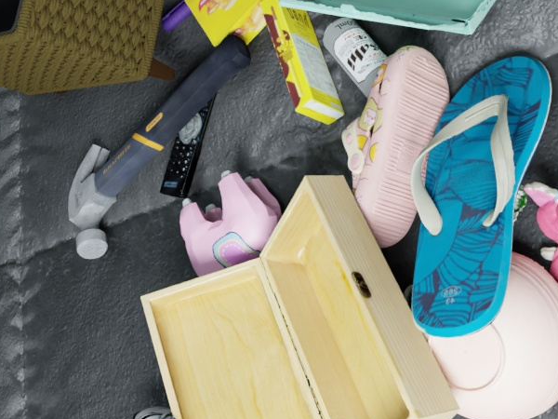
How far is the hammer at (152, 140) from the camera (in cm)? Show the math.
Edge pixels: (238, 37), (76, 250)
True size parallel to the image plane ≈ 31.6 cm
Size in pixels = √((238 - 76)² + (250 - 37)²) = 268 px
Focal length ≈ 850 px
Depth = focal length × true size / size in pixels = 850 × 31.6 / 268 = 100.2 cm
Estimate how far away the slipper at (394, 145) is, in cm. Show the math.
Edge pixels: (430, 51), (375, 239)
True size parallel to the image plane ≈ 19.2 cm
Size in pixels = √((430 - 375)² + (239 - 51)²) = 196 px
Depth = focal length × true size / size in pixels = 850 × 19.2 / 196 = 83.3 cm
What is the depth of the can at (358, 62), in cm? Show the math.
Edge pixels: (330, 22), (377, 77)
True size parallel to the image plane ≈ 7.5 cm
Size in pixels = √((377 - 330)² + (77 - 22)²) = 72 px
Depth = focal length × true size / size in pixels = 850 × 7.5 / 72 = 88.5 cm
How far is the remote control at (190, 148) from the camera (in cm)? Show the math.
Edge pixels: (211, 99), (184, 198)
True size parallel to the image plane ≈ 12.2 cm
Size in pixels = √((211 - 184)² + (198 - 99)²) = 103 px
Depth = focal length × true size / size in pixels = 850 × 12.2 / 103 = 100.7 cm
